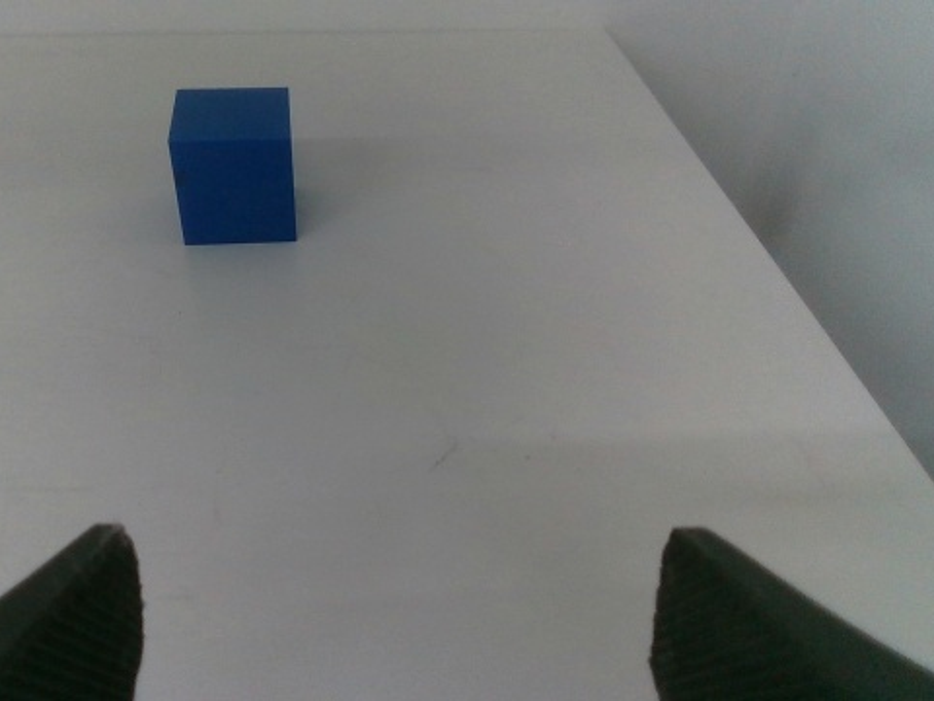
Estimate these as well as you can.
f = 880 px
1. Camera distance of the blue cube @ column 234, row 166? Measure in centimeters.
About 37.1 cm.
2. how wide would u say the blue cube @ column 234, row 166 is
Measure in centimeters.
My estimate is 5.1 cm.
